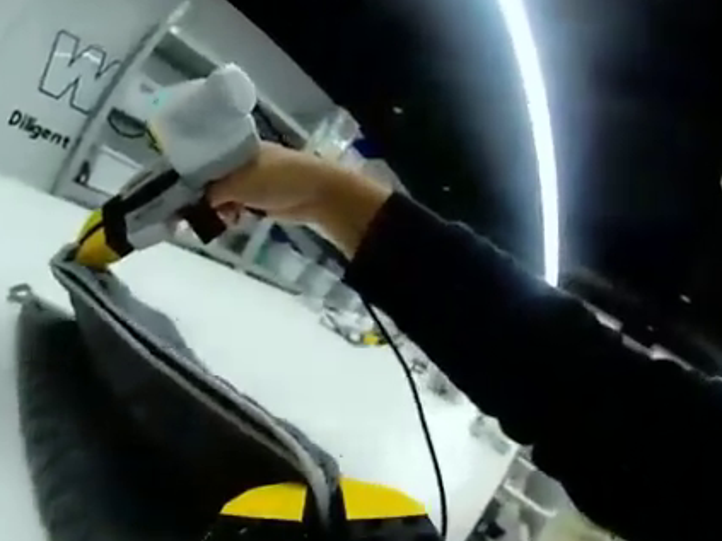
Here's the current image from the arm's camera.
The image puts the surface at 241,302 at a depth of 0.804 m.
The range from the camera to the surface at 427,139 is 3.716 m.
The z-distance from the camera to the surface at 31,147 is 1.592 m.
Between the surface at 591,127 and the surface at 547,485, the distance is 2.625 m.
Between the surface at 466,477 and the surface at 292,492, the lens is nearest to the surface at 292,492.
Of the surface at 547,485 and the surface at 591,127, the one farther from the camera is the surface at 591,127.
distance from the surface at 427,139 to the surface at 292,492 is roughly 3.996 m
